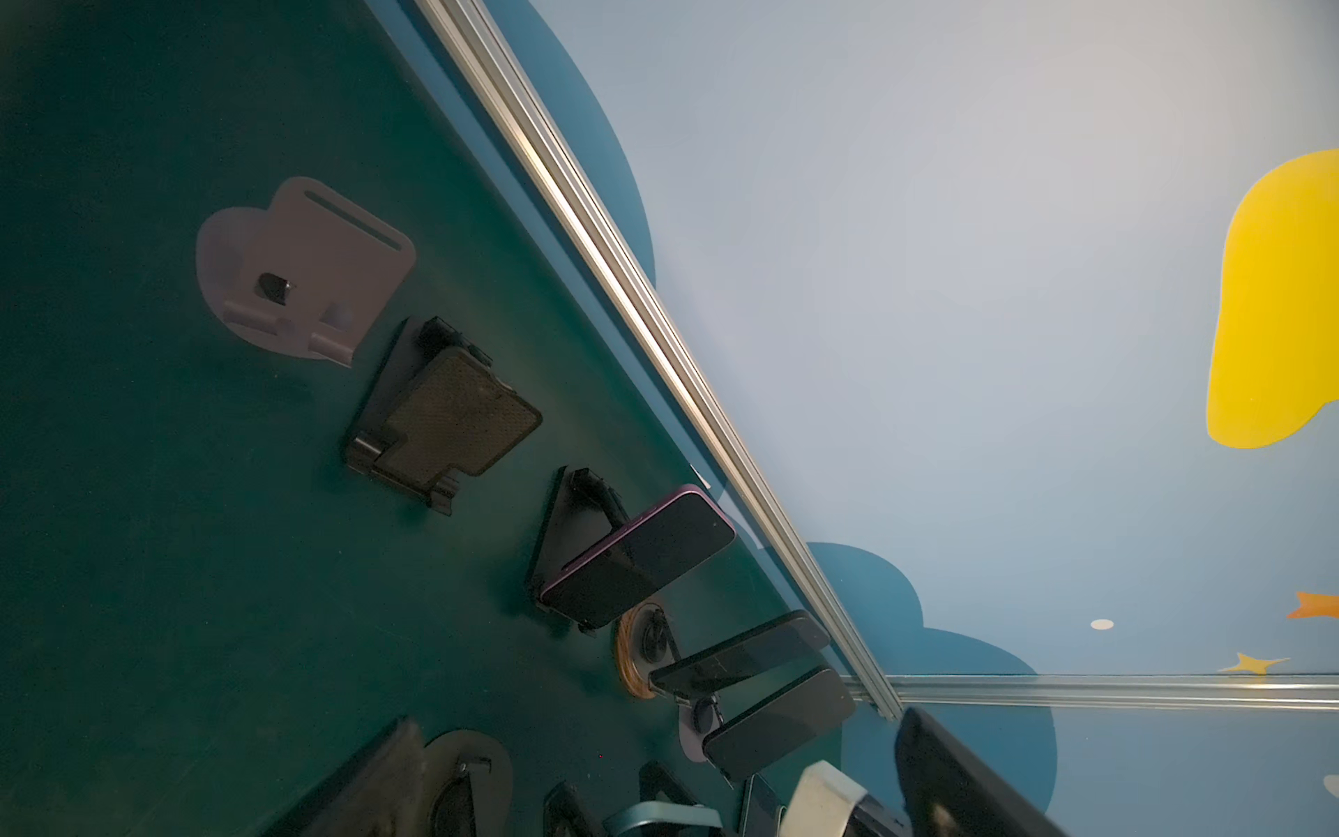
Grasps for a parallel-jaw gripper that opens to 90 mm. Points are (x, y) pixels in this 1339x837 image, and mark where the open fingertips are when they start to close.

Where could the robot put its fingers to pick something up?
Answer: [[648, 481], [710, 562]]

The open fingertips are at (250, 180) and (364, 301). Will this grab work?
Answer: No

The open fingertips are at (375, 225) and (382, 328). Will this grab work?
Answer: Yes

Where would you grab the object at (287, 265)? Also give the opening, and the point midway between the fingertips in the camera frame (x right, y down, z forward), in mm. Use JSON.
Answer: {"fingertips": [[239, 192], [412, 289]], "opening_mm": 76, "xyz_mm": [-162, -102, 235]}

